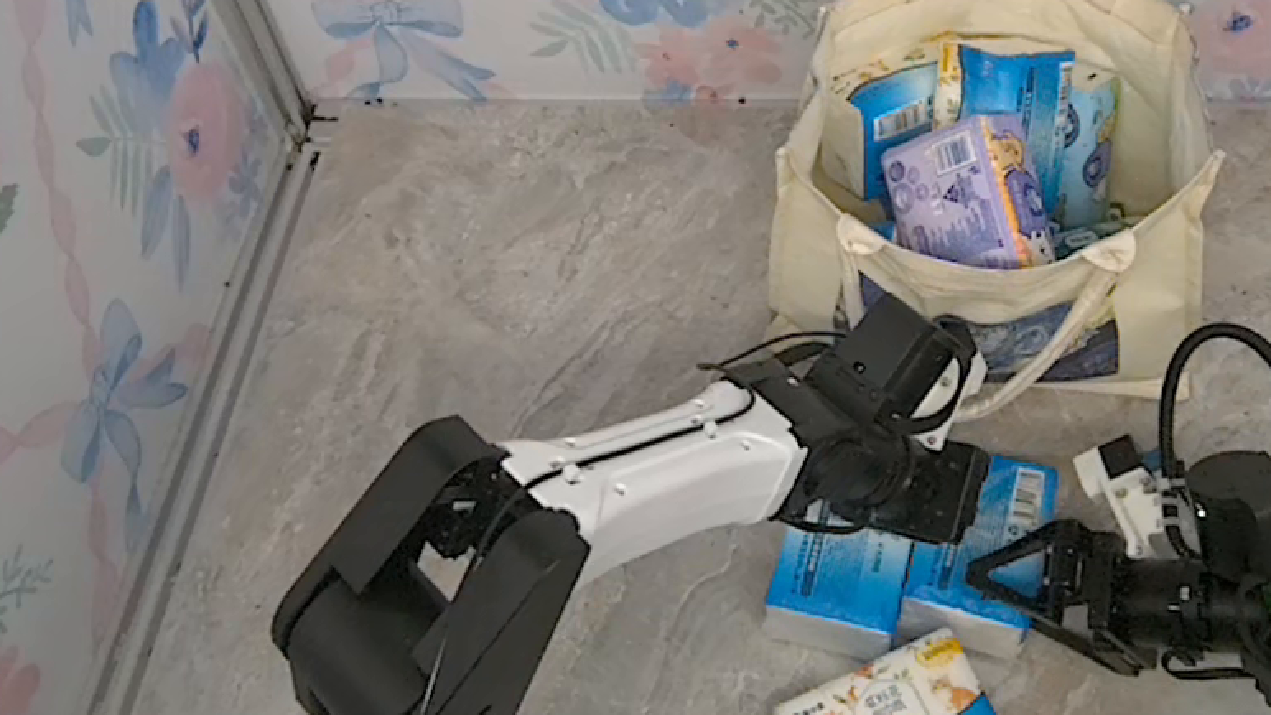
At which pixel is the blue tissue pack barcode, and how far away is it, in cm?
(993, 86), 90.4 cm
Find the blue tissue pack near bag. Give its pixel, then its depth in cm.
(896, 107), 95.5 cm
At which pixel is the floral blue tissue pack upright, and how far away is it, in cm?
(1087, 101), 96.3 cm
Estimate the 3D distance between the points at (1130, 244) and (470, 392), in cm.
56.7
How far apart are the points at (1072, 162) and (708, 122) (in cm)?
40.2
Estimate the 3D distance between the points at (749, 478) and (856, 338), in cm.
14.4
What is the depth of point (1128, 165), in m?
1.04
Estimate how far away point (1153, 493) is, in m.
0.86
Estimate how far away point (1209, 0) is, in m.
1.19
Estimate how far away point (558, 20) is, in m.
1.19
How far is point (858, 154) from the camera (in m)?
0.96
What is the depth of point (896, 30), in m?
0.97
